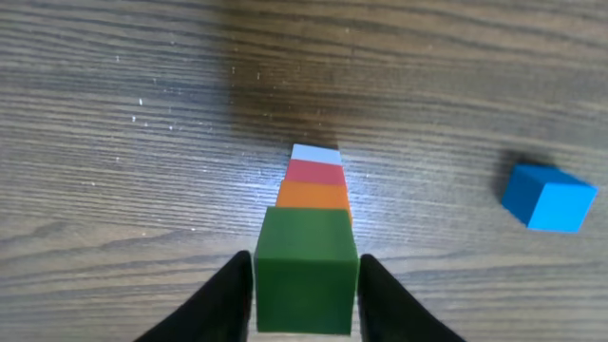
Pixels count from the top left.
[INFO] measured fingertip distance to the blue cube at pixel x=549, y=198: 134mm
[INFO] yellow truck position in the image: no yellow truck in view
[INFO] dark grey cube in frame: no
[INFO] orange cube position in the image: x=315, y=196
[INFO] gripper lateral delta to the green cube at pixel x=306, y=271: 1mm to the right
